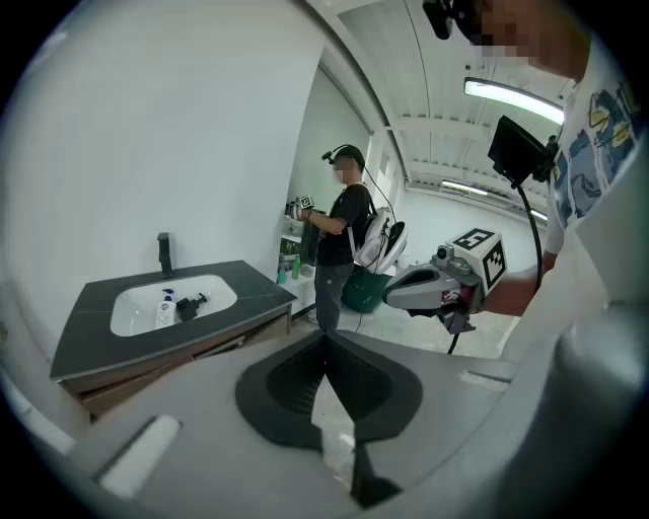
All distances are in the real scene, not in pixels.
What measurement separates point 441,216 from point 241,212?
4408mm

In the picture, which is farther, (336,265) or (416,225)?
(416,225)

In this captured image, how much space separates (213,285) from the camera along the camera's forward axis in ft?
1.957

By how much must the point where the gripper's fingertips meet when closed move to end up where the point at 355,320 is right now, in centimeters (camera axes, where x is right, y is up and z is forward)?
(32.3, -65.8, 153.8)

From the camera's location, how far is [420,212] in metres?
3.622

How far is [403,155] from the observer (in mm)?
2522

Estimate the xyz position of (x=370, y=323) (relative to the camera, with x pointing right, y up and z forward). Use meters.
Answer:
(0.506, -0.751, 1.633)

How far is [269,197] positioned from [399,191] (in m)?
3.615

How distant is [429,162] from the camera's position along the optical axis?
2665 mm

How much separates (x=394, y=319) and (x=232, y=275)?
1.867m

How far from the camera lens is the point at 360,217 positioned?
3.188ft

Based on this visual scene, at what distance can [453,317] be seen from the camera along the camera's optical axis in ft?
0.519

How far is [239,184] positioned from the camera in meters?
0.680

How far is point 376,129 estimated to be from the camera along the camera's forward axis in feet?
5.956

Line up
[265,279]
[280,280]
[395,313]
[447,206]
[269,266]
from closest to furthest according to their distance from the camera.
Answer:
[265,279]
[269,266]
[280,280]
[395,313]
[447,206]

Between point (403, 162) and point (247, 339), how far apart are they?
3953 millimetres

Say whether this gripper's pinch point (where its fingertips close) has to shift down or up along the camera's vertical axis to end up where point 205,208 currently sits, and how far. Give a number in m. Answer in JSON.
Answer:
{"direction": "up", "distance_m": 0.285}

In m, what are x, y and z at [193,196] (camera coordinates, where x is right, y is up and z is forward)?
(-0.582, 0.273, 0.518)

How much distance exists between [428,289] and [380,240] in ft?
2.885

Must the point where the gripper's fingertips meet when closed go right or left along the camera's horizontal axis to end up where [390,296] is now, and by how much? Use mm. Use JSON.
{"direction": "right", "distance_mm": 72}

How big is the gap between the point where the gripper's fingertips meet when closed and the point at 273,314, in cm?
47.6

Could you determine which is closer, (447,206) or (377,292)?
(377,292)

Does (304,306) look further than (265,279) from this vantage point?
Yes

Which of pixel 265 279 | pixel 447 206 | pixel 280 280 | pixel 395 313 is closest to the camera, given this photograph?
pixel 265 279

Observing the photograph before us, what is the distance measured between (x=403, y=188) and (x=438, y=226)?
4.534ft

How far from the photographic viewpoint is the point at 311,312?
5.296 ft

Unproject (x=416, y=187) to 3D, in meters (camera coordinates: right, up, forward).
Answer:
(2.448, 1.944, 3.599)
